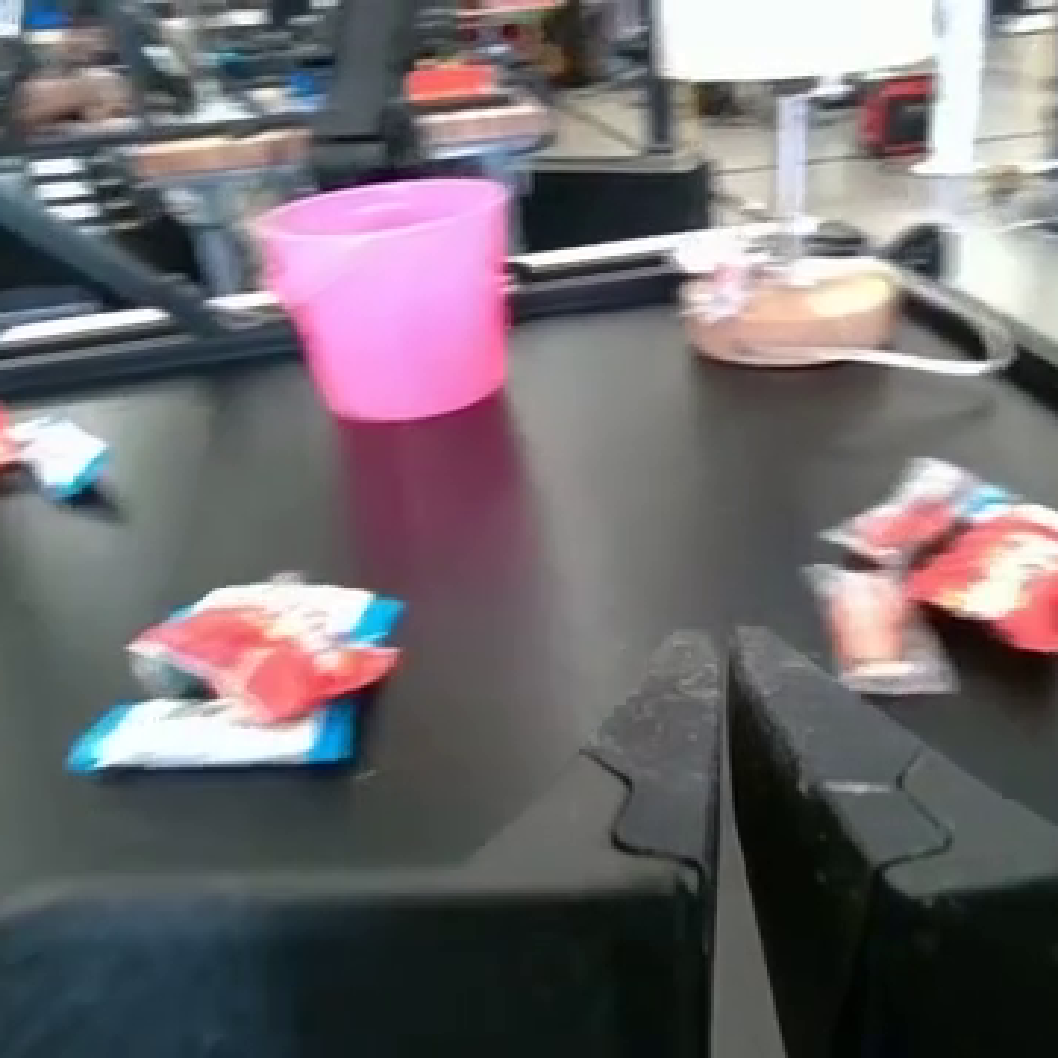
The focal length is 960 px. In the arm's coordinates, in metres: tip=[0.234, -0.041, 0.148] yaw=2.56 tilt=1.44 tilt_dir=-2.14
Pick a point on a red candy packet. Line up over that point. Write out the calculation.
Red candy packet: pixel (891, 659)
Where the gripper would land: below the image
Offset right in the image ≈ 0.078 m
Offset up in the image ≈ 0.193 m
Image right, in the arm's axes = (cos(yaw), sin(yaw)) = (cos(2.56), sin(2.56)) = (-0.836, 0.549)
Image up, in the arm's axes = (-sin(yaw), cos(yaw)) = (-0.549, -0.836)
Move = offset right × image right + offset up × image up = 0.078 × (-0.836, 0.549) + 0.193 × (-0.549, -0.836) = (-0.171, -0.119) m
Target = tip + move = (0.234, -0.041) + (-0.171, -0.119) = (0.063, -0.160) m
Length of the move = √((-0.171)² + (-0.119)²) = 0.208 m
Lined up before the move (within 0.02 m)? 0.208 ≥ 0.02, so no
